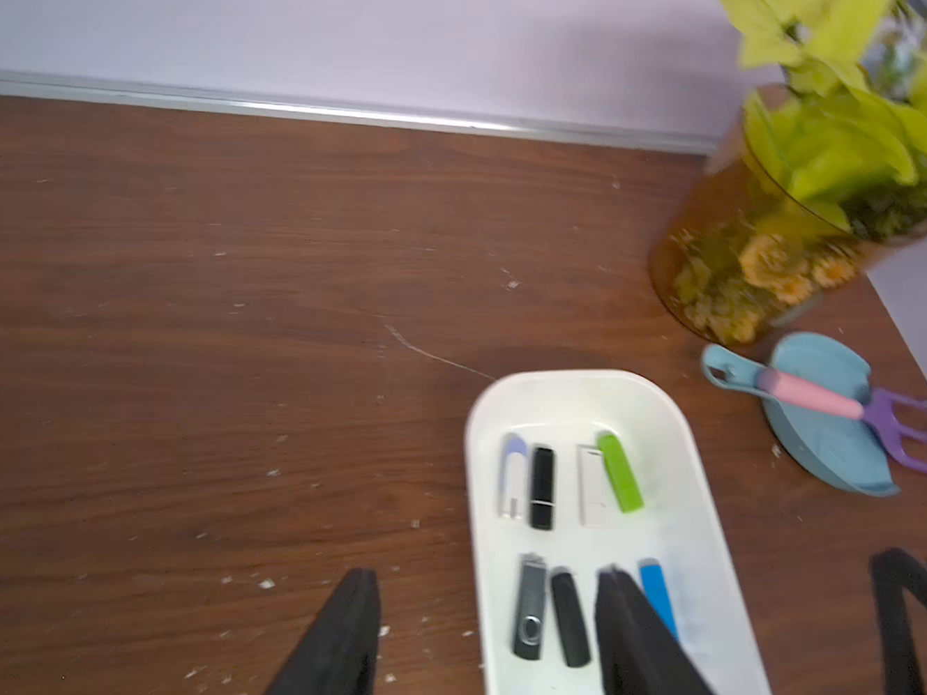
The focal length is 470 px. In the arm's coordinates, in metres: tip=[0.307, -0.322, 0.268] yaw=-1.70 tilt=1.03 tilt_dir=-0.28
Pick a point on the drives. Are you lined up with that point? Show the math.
Drives: pixel (542, 486)
Going straight down, the gripper lands at: (397, 598)
Offset right in the image ≈ 0.100 m
Offset up in the image ≈ 0.067 m
Image right, in the arm's axes = (cos(yaw), sin(yaw)) = (cos(-1.70), sin(-1.70)) = (-0.129, -0.992)
Image up, in the arm's axes = (-sin(yaw), cos(yaw)) = (0.992, -0.129)
Move = offset right · image right + offset up · image up = 0.100 · (-0.129, -0.992) + 0.067 · (0.992, -0.129) = (0.054, -0.108) m
Target = tip + move = (0.307, -0.322) + (0.054, -0.108) = (0.361, -0.430) m
Distance to move = √(0.054² + (-0.108)²) = 0.121 m
Lined up (within 0.02 m)? 0.121 ≥ 0.02, so no
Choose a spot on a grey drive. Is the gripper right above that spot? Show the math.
Grey drive: pixel (531, 606)
Going straight down, the gripper lands at: (397, 598)
Offset right in the image ≈ 0.089 m
Offset up in the image ≈ -0.005 m
Image right, in the arm's axes = (cos(yaw), sin(yaw)) = (cos(-1.70), sin(-1.70)) = (-0.129, -0.992)
Image up, in the arm's axes = (-sin(yaw), cos(yaw)) = (0.992, -0.129)
Move = offset right · image right + offset up · image up = 0.089 · (-0.129, -0.992) + (-0.005) · (0.992, -0.129) = (-0.016, -0.088) m
Target = tip + move = (0.307, -0.322) + (-0.016, -0.088) = (0.291, -0.410) m
Distance to move = √((-0.016)² + (-0.088)²) = 0.089 m
Lined up (within 0.02 m)? 0.089 ≥ 0.02, so no
